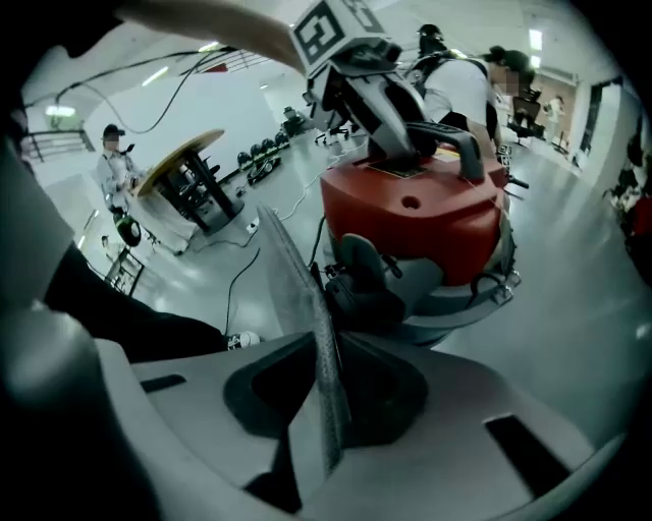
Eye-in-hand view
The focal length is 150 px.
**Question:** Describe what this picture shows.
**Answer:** A wide-angle view from a gripper shows a red and grey machine with a black handle in a large bright room, with a round table, cables on the floor and several people around.

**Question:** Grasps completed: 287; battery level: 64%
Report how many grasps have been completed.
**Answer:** 287 grasps have been completed.

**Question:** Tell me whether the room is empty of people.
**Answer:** No, there are people in it.

**Question:** Tell me the distance from the camera to point (x=456, y=214). Answer in meters.
**Answer:** roughly 0.085m

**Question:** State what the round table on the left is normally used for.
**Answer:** A table is normally used for holding things up at a convenient height.

